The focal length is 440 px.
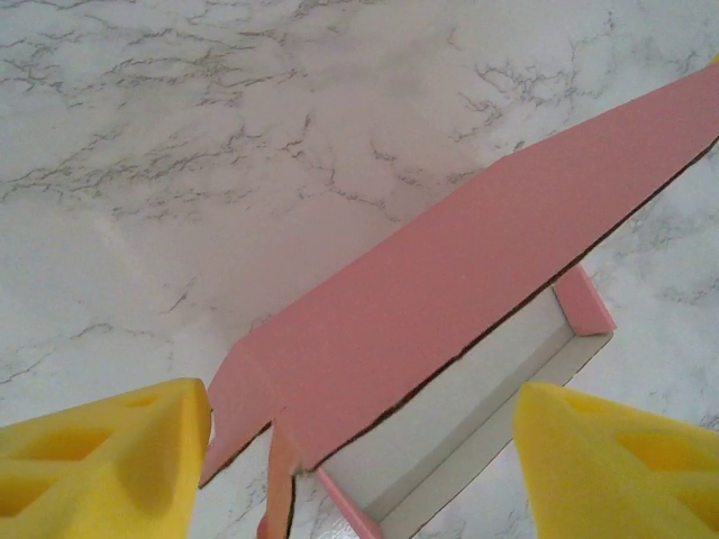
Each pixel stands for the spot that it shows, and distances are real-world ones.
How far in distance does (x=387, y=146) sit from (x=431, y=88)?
0.055m

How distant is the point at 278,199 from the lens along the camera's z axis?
0.251 metres

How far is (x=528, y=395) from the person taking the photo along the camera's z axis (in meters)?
0.088

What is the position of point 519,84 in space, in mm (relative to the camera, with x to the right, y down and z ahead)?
(116, -131, 314)

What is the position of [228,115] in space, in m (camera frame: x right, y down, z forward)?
(-0.073, -0.086, 0.248)

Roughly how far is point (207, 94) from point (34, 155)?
0.300 feet

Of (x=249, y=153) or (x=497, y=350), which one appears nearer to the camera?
(x=249, y=153)

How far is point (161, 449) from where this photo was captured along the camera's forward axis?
0.075m

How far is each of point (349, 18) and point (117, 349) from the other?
23.8 centimetres

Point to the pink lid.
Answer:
(449, 292)

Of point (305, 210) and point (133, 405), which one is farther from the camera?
point (305, 210)

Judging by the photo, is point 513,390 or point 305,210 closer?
point 305,210

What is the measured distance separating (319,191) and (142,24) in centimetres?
13.2

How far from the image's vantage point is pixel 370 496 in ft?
0.811

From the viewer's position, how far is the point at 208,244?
0.776 feet

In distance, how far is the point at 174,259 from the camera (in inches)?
9.07

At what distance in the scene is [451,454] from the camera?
265mm

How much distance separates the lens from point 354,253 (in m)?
0.261
